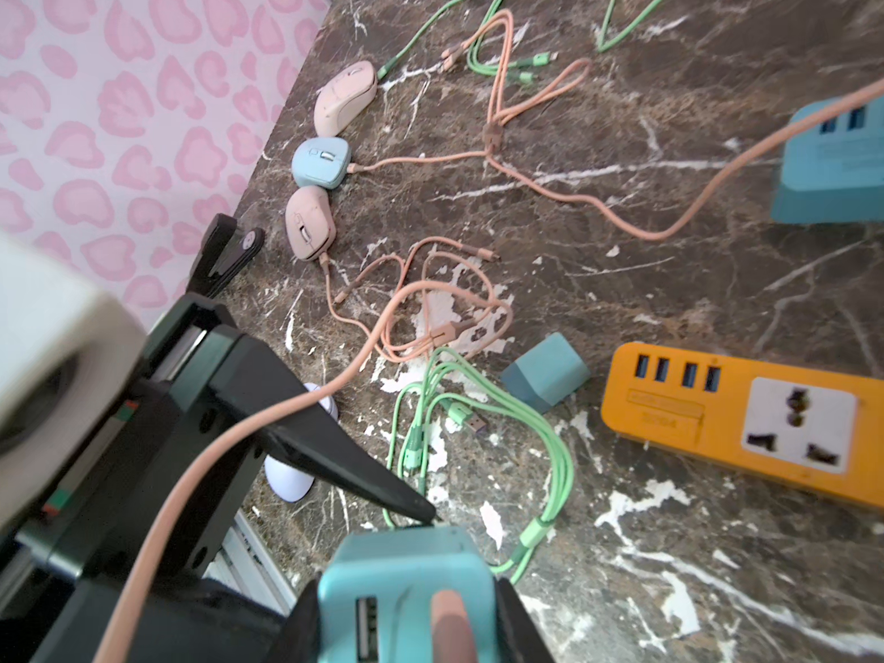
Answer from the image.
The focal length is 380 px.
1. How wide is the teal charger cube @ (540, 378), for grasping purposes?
4.4 centimetres.
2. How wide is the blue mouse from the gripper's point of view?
5.9 centimetres.
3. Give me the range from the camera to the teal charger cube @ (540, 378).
23.4 centimetres.
